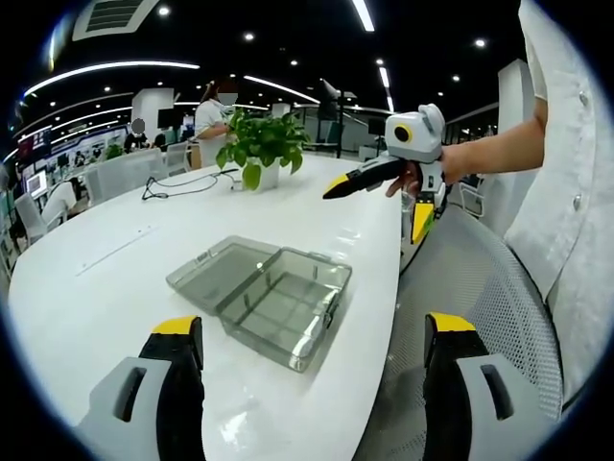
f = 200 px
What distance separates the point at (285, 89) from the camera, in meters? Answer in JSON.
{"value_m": 4.472}
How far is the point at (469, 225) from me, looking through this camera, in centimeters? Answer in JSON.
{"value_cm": 23.6}
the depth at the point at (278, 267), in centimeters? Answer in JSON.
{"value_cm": 31.1}
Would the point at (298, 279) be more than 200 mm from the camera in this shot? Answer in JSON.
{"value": true}
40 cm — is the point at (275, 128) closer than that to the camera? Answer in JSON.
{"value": false}
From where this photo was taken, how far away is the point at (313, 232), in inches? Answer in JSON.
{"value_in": 18.4}
